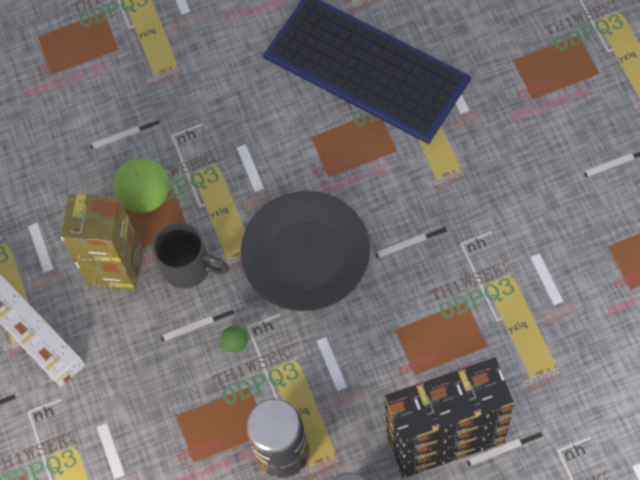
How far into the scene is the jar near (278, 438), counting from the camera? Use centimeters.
194 centimetres.
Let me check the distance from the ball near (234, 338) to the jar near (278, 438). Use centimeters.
22 centimetres.
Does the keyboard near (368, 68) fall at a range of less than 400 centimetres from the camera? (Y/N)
Y.
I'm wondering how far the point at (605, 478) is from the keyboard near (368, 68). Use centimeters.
72 centimetres.
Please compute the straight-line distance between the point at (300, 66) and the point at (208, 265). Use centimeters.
36 centimetres.
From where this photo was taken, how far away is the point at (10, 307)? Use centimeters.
216 centimetres.
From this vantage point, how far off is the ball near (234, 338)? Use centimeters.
212 centimetres.
